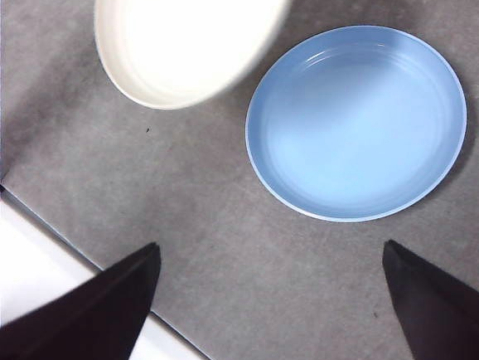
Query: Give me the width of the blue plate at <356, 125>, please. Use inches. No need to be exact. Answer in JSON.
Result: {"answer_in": 8}
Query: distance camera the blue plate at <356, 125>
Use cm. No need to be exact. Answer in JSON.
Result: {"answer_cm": 36}
